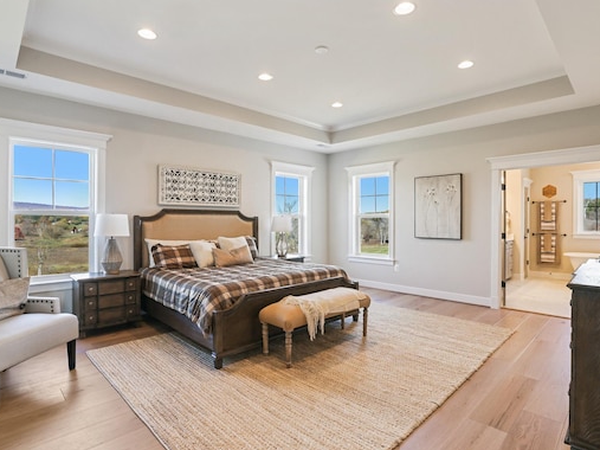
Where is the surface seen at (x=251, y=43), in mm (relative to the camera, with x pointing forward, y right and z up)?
(3276, -446, 1673)

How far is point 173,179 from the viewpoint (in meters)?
4.96

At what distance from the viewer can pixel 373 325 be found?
422 centimetres

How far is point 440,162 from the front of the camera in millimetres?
5546

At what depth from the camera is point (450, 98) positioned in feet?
15.5

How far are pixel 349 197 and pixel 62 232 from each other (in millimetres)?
4627

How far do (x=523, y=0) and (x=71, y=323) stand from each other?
4.33m

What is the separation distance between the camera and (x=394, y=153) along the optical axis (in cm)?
611

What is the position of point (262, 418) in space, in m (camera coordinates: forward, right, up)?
(2.28, -0.24, -1.25)

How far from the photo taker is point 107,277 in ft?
13.0

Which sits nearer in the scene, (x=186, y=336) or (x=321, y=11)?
(x=321, y=11)

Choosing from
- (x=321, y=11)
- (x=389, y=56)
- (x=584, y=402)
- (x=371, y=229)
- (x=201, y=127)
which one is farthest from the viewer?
(x=371, y=229)

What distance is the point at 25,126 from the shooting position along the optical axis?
3838 mm

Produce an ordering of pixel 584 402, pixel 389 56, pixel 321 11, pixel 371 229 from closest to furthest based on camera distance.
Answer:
pixel 584 402
pixel 321 11
pixel 389 56
pixel 371 229

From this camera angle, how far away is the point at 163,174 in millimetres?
4861

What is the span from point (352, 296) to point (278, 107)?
9.80 feet

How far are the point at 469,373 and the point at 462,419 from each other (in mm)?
730

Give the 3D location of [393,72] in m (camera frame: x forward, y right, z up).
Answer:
(3.92, 1.04, 1.69)

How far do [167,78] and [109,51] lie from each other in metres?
0.73

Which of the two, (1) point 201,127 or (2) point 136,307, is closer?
(2) point 136,307

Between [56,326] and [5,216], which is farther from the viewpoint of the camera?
[5,216]

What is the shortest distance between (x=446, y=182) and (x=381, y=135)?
1.26 meters

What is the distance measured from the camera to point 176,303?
3.52 metres
